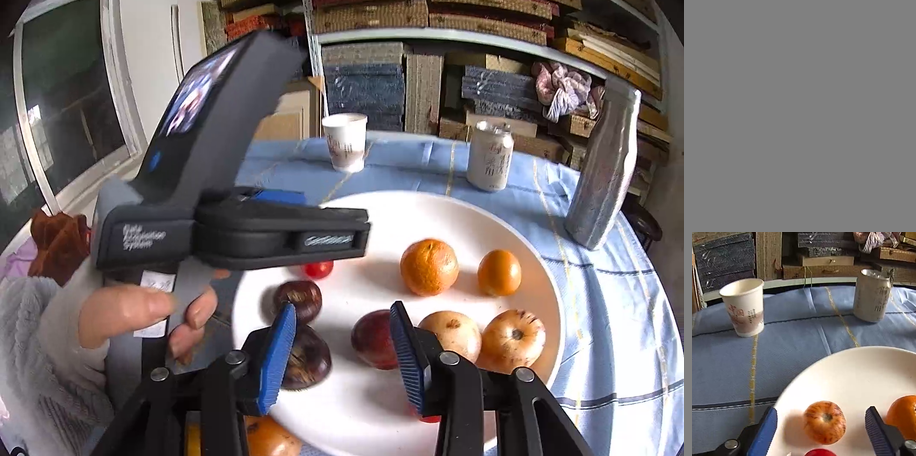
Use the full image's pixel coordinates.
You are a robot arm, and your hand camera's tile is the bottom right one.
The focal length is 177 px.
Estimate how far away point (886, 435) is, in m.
0.083
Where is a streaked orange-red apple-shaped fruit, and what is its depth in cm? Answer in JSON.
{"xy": [825, 422], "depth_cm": 14.3}
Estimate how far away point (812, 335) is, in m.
0.288
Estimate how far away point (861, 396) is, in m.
0.196
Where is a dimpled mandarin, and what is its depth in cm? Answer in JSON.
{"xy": [909, 417], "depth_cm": 13.9}
